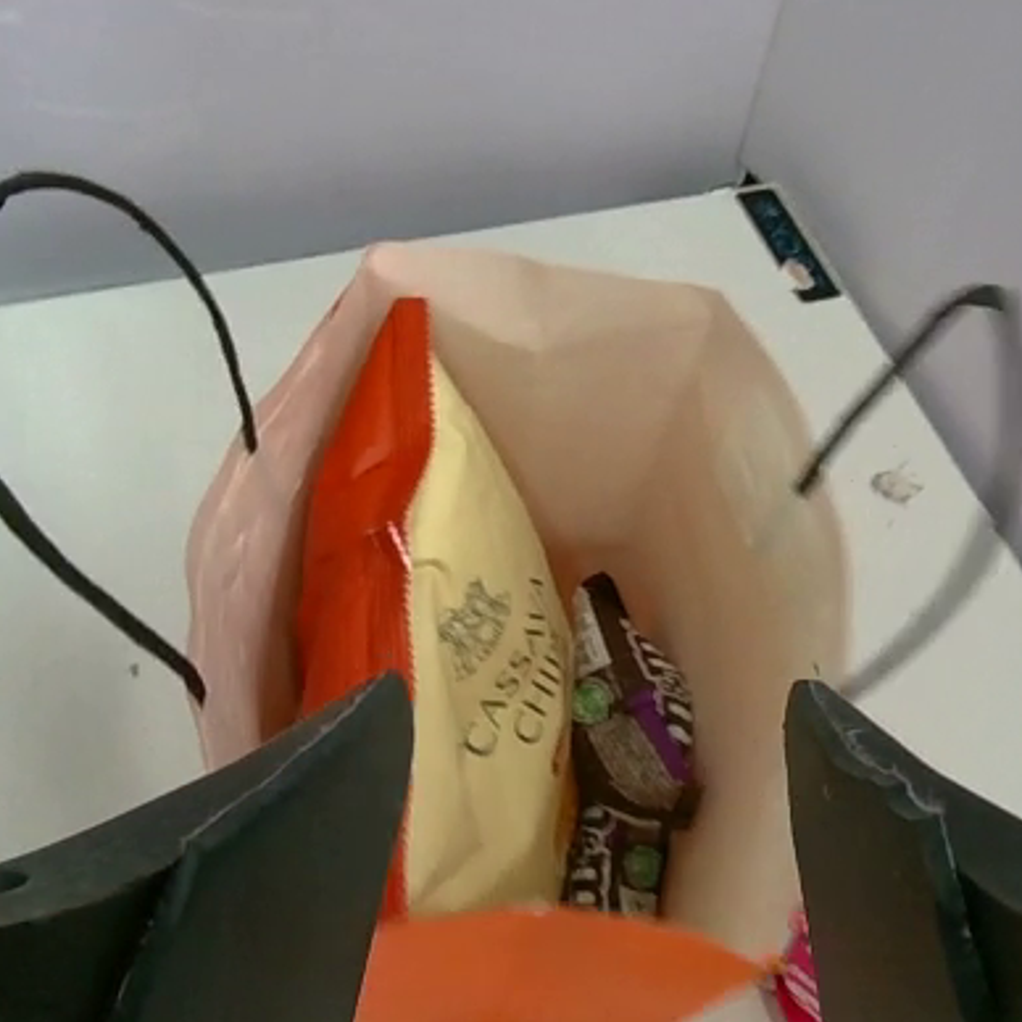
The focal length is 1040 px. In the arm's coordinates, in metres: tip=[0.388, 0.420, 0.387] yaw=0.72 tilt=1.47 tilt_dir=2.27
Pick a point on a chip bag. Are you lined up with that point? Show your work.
Chip bag: at (470, 707)
Where the gripper would land if it went straight down: (520, 927)
Gap right in the picture ≈ -0.017 m
Gap up in the picture ≈ 0.075 m
Picture right, in the arm's axes = (cos(yaw), sin(yaw)) = (cos(0.72), sin(0.72)) = (0.752, 0.659)
Picture up, in the arm's axes = (-sin(yaw), cos(yaw)) = (-0.659, 0.752)
Move = gap right × picture right + gap up × picture up = -0.017 × (0.752, 0.659) + 0.075 × (-0.659, 0.752) = (-0.062, 0.045) m
New position = tip + move = (0.388, 0.420) + (-0.062, 0.045) = (0.326, 0.465) m
Length of the move = √((-0.062)² + 0.045²) = 0.077 m
Lined up (within 0.02 m)? 0.077 ≥ 0.02, so no
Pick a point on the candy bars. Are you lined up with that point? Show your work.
Candy bars: at (628, 736)
Where the gripper would land if it went straight down: (520, 927)
Gap right in the picture ≈ 0.045 m
Gap up in the picture ≈ 0.103 m
Picture right, in the arm's axes = (cos(yaw), sin(yaw)) = (cos(0.72), sin(0.72)) = (0.752, 0.659)
Picture up, in the arm's axes = (-sin(yaw), cos(yaw)) = (-0.659, 0.752)
Move = gap right × picture right + gap up × picture up = 0.045 × (0.752, 0.659) + 0.103 × (-0.659, 0.752) = (-0.034, 0.107) m
New position = tip + move = (0.388, 0.420) + (-0.034, 0.107) = (0.354, 0.527) m
Length of the move = √((-0.034)² + 0.107²) = 0.112 m
Lined up (within 0.02 m)? 0.112 ≥ 0.02, so no
